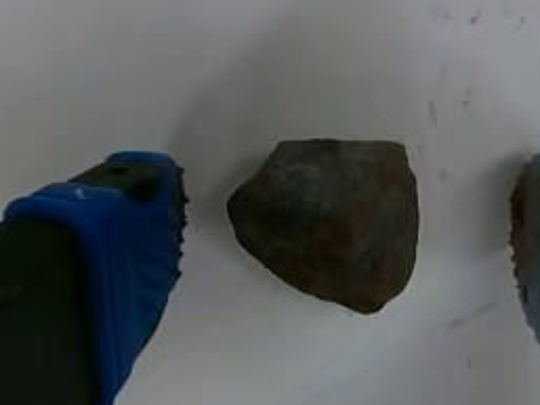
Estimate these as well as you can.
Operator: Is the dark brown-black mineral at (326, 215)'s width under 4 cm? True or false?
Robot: True.
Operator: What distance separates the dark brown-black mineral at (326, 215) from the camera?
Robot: 10.4 cm.
